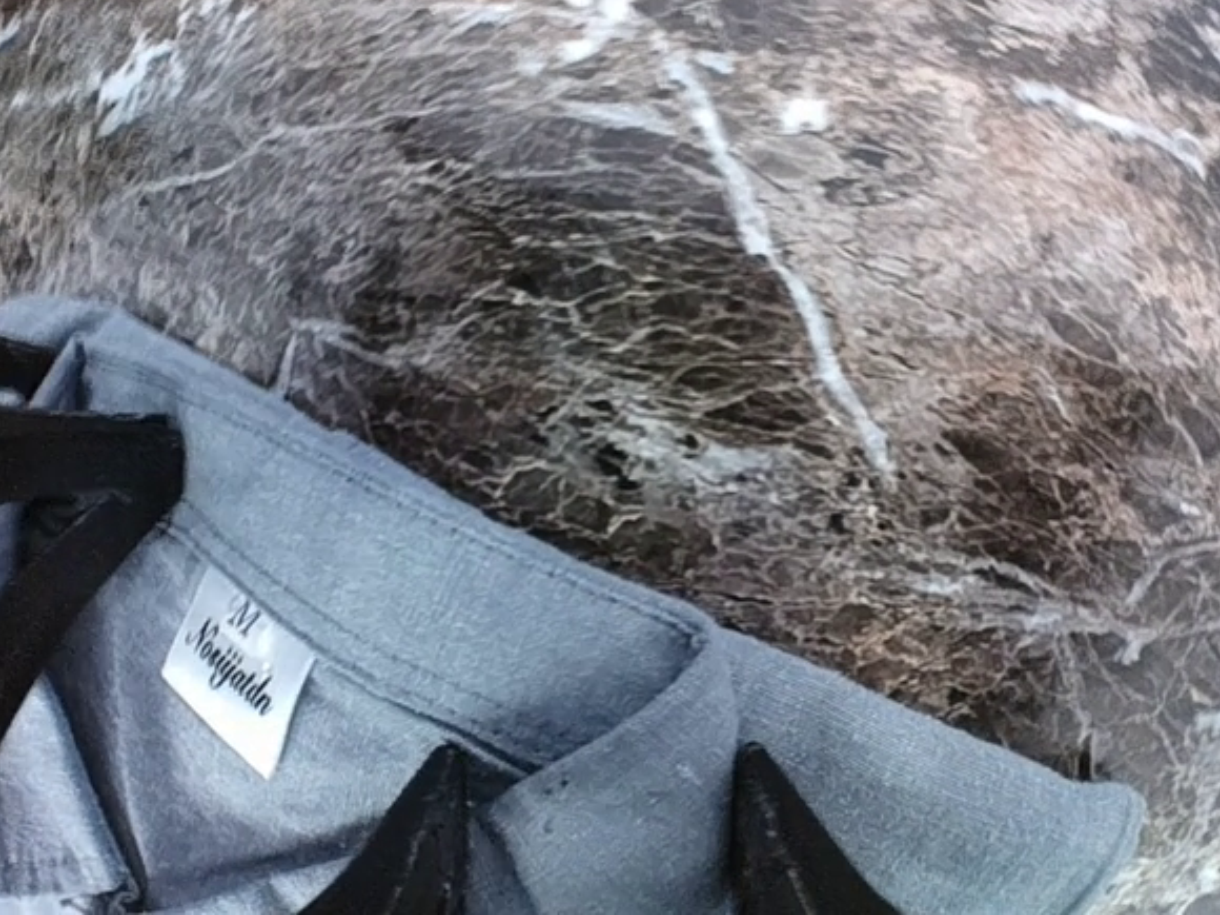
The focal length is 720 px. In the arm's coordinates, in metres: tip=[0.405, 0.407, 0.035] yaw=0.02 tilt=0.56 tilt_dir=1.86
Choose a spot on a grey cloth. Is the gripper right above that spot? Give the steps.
Grey cloth: at (602, 703)
Spot straight below the gripper: (598, 777)
Gap right in the picture ≈ 0.000 m
Gap up in the picture ≈ 0.012 m
Picture right, in the arm's axes = (cos(yaw), sin(yaw)) = (cos(0.02), sin(0.02)) = (1.000, 0.020)
Picture up, in the arm's axes = (-sin(yaw), cos(yaw)) = (-0.020, 1.000)
Move = gap right * picture right + gap up * picture up = 0.000 * (1.000, 0.020) + 0.012 * (-0.020, 1.000) = (0.000, 0.012) m
Target = tip + move = (0.405, 0.407) + (0.000, 0.012) = (0.405, 0.419) m
Distance to move = sqrt(0.000^2 + 0.012^2) = 0.012 m
Lined up (within 0.02 m)? 0.012 < 0.02, so yes
